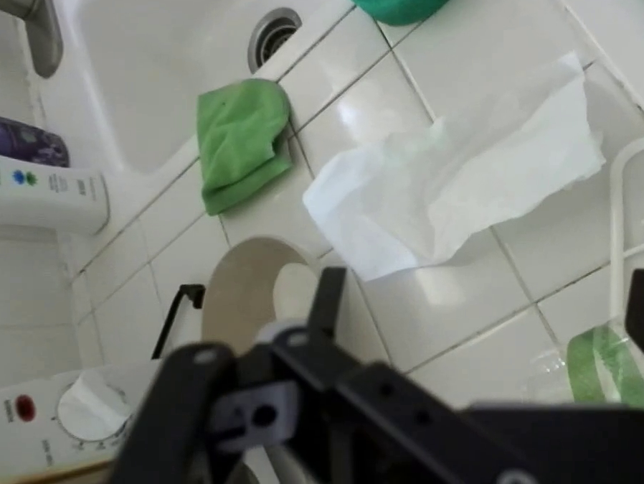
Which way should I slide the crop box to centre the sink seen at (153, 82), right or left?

left

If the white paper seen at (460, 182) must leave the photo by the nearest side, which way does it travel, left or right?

right

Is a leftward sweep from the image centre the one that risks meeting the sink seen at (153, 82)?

yes

